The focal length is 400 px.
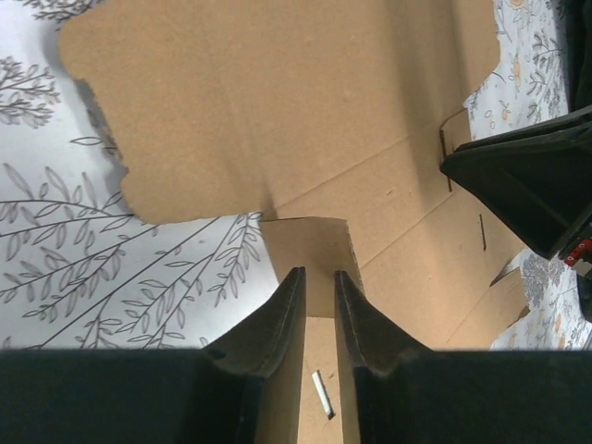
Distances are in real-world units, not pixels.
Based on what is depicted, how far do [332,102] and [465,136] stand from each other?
12.2 centimetres

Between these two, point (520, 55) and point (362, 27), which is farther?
point (520, 55)

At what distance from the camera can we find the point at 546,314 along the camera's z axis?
1.327 feet

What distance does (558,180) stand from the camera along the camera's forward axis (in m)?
0.184

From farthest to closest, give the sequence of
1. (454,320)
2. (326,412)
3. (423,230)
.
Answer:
1. (454,320)
2. (423,230)
3. (326,412)

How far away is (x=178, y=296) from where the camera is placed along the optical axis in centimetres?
14.2

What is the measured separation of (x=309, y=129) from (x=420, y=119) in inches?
3.29

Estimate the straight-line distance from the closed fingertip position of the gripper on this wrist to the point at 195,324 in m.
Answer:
0.049

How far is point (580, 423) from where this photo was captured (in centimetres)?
2.8

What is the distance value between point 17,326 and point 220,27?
0.113 m

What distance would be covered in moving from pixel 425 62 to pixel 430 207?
8.4 centimetres

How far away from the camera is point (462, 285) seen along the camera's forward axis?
0.889ft

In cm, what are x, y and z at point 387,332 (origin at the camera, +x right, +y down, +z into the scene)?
(2.0, 2.4, 8.6)

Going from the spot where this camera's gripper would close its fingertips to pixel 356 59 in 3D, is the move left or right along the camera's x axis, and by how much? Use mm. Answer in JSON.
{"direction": "right", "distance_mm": 19}

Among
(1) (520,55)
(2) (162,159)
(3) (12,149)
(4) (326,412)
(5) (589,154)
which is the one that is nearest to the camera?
(3) (12,149)

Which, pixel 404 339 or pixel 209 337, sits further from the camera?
pixel 209 337

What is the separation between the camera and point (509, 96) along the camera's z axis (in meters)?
0.301

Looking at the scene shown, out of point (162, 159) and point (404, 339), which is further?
point (162, 159)

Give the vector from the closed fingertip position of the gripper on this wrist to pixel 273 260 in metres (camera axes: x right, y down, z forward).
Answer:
(-0.019, -0.004, 0.017)

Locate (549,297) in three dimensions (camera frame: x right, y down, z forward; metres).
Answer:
(0.277, 0.082, 0.409)

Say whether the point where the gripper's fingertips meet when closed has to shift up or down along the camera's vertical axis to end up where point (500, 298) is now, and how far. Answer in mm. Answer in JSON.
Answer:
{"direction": "down", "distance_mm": 42}

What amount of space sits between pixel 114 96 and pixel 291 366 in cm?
9.0

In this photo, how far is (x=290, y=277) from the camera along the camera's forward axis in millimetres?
131

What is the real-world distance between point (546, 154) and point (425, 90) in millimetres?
75

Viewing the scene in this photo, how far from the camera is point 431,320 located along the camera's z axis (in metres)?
0.248

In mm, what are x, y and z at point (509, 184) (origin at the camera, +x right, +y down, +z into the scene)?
(116, -20, 206)

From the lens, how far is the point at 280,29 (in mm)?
159
